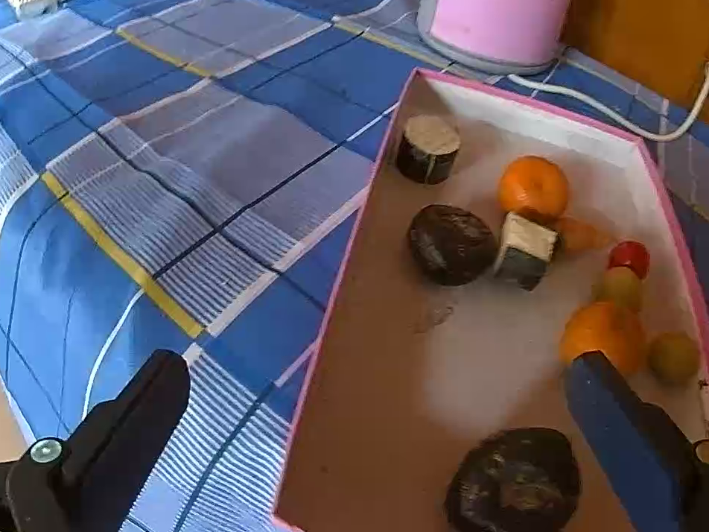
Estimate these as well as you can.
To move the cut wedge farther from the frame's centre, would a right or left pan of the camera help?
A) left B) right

A

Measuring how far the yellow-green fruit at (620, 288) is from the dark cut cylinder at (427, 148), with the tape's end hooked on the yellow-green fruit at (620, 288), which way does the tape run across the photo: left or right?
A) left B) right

A

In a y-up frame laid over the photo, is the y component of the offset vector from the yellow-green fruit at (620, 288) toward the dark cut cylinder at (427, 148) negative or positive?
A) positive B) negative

A

